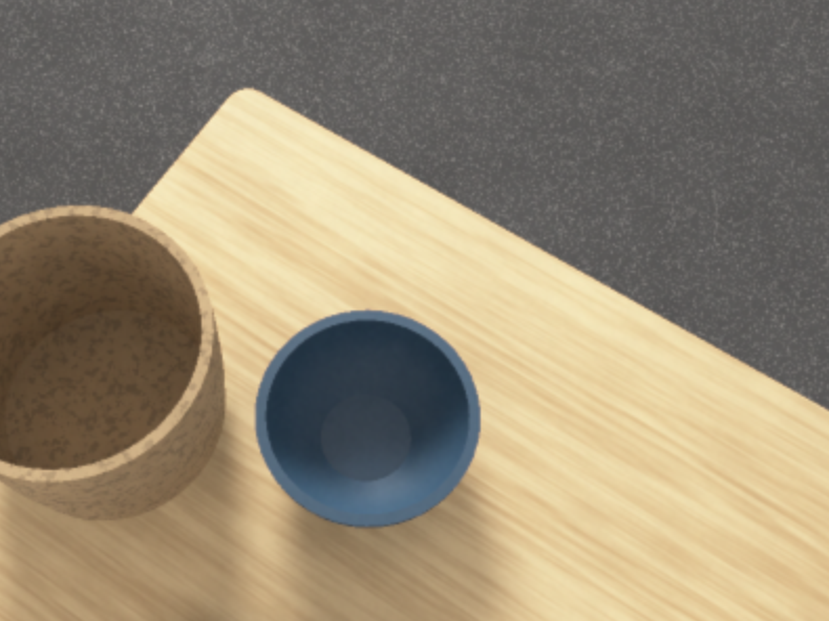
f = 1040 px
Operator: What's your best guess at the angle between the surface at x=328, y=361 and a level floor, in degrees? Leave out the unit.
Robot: 53
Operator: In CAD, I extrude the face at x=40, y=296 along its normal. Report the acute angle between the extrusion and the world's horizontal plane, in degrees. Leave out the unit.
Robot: 4
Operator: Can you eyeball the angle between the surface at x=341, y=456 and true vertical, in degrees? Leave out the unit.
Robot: 89
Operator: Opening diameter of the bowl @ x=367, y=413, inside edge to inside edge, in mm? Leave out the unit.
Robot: 85
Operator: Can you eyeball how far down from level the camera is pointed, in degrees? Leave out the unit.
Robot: 66
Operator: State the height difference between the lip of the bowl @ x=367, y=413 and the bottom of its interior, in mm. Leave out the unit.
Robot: 35
